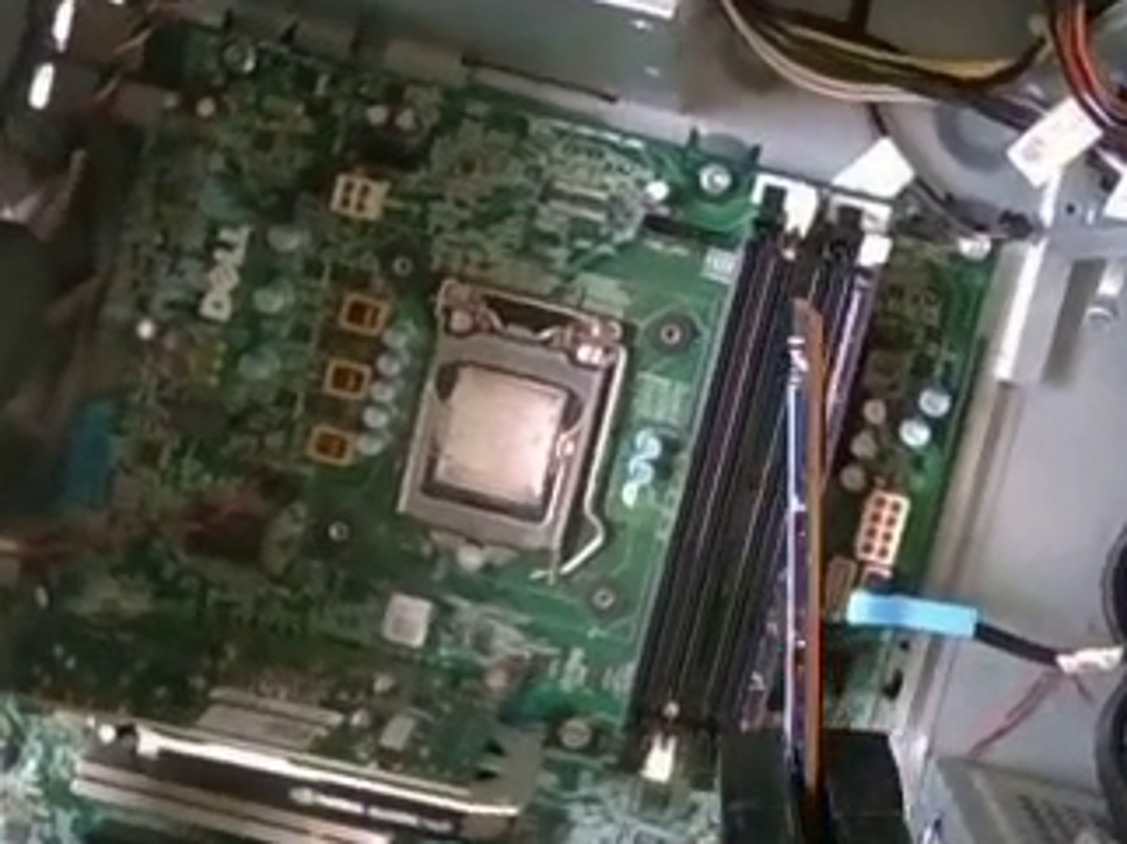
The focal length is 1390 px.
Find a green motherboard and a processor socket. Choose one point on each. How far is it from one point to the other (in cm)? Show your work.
Green motherboard: at (407, 334), depth ~ 36.9 cm
Processor socket: at (519, 397), depth ~ 37.3 cm
Gap in the image plane ~ 3.4 cm
Depth gap = 37.3 - 36.9 = 0.4 cm
Distance = sqrt(gap in the image plane**2 + depth gap**2) = sqrt(3.4**2 + 0.4**2) = 3.4 cm
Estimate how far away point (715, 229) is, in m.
0.374
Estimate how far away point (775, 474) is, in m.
0.372
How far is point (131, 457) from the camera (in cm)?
37.9
